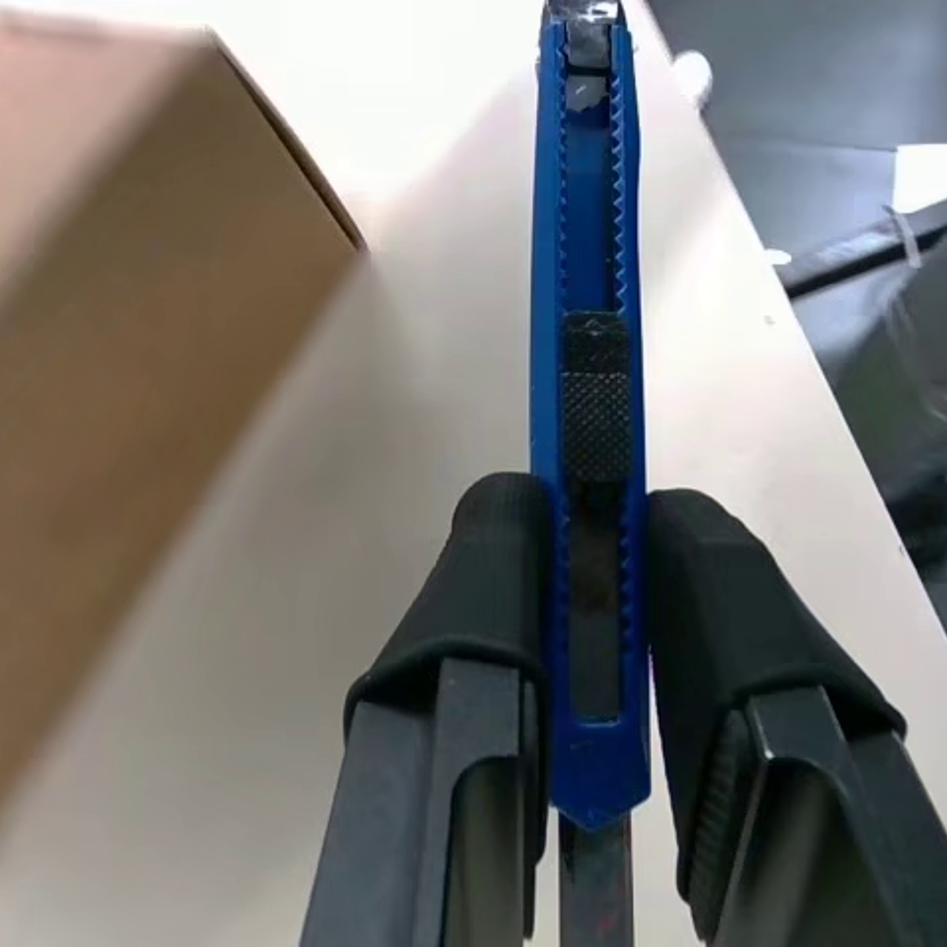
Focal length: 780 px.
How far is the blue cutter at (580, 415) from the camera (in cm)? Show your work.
Real size ~ 1.5 cm
Endpoints: (531, 416), (643, 414)
Size in the image = sqrt((643 - 531)**2 + (416 - 414)**2) = 112 px
Distance = focal length * real size / size in the image = 780 * 1.5 / 112 = 10.4 cm
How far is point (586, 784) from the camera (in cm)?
8.6
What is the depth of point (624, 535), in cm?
9.2
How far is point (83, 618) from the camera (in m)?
0.168
